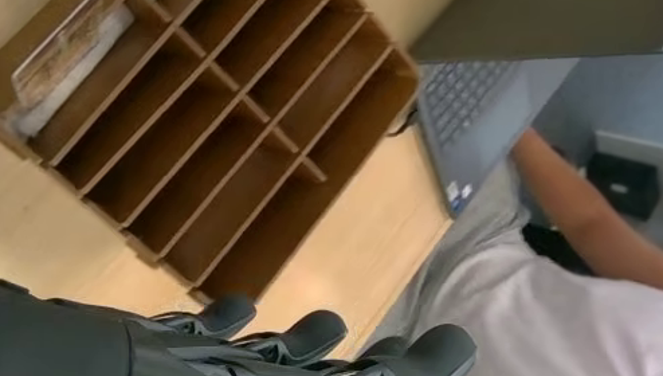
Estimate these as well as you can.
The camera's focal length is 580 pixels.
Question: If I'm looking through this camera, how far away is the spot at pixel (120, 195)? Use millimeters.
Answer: Roughly 321 mm.

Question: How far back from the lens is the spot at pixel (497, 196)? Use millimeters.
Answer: Roughly 1135 mm.

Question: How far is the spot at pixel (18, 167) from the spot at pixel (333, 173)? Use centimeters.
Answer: Roughly 19.2 cm.

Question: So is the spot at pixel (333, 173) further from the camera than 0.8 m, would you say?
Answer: No.

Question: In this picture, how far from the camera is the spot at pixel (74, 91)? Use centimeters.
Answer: Roughly 32.3 cm.

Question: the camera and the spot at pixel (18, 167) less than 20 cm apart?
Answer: No.

